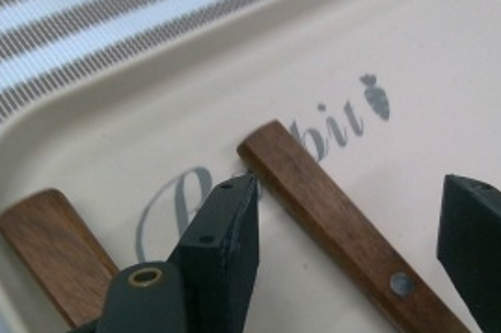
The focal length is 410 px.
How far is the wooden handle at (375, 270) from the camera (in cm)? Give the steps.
True span ≈ 1.4 cm
Edge pixels: (359, 285), (397, 252)
Apparent span = √((397 − 359)² + (285 − 252)²) = 50 px
Depth = focal length × true span ÷ apparent span = 410 × 1.4 ÷ 50 = 11.5 cm
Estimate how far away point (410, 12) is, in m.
0.168
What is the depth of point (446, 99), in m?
0.152
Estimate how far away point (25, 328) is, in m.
0.089
